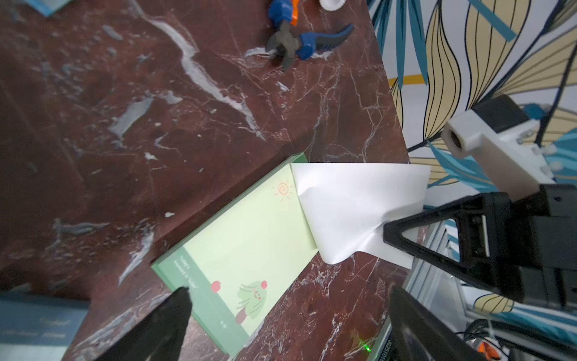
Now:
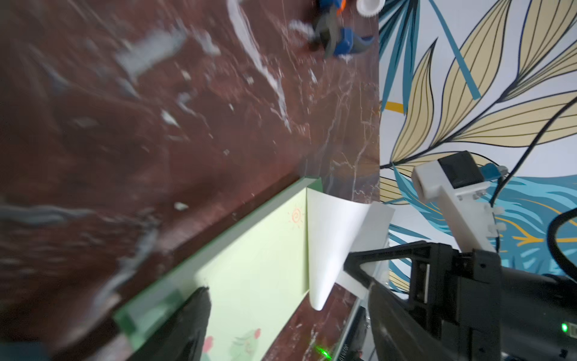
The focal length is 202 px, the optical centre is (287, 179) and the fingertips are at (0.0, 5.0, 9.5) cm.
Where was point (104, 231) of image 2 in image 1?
[118, 235]
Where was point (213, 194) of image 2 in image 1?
[195, 202]
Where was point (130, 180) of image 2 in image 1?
[129, 202]
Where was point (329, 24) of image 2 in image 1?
[282, 38]
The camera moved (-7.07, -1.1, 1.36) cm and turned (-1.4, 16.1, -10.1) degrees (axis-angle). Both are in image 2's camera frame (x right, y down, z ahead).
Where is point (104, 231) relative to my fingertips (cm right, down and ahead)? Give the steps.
Same point in image 1: (118, 235)
Lens distortion: small
With the camera's turn undone = (118, 235) rotated by (1.4, -16.1, 10.1) degrees = (-22, 202)
Disparity in x = -22 − 104 = -126 px
Pixels from centre = -22 − 287 = -309 px
Depth = (focal length × move right − pixels from centre × move ahead) ÷ disparity = (202 × (-7.07) − (-309) × 1.36) ÷ (-126) = (-1428.14 − (-420.24)) ÷ (-126) = -1007.9 ÷ (-126) = 8.0 cm
Right of the camera ≈ -7.3 cm
Down from the camera ≈ 1.9 cm
Offset = (right, down, depth) − fingertips = (-7.3, 1.9, 8.0) − (0.0, 5.0, 9.5) = (-7.3, -3.1, -1.5) cm
If I closed now, would that point be between the fingertips? no
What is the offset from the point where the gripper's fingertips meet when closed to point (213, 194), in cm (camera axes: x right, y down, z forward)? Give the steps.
Same point in image 1: (195, 202)
Lens distortion: small
With the camera's turn undone = (195, 202) rotated by (1.4, -16.1, 10.1) degrees = (112, 176)
Disparity in x = 112 − 213 = -101 px
Pixels from centre = 112 − 287 = -175 px
Depth = (focal length × move right − pixels from centre × move ahead) ÷ disparity = (202 × (-7.07) − (-175) × 1.36) ÷ (-101) = (-1428.14 − (-238)) ÷ (-101) = -1190.14 ÷ (-101) = 11.8 cm
Right of the camera = (x − centre x) × depth ÷ focal length = (213 − 287) × 11.8 ÷ 202 = -4.3 cm
Down from the camera = (y − centre y) × depth ÷ focal length = (194 − 179) × 11.8 ÷ 202 = 0.9 cm
Offset = (right, down, depth) − fingertips = (-4.3, 0.9, 11.8) − (0.0, 5.0, 9.5) = (-4.3, -4.1, 2.3) cm
If I closed now, would that point be between the fingertips? no
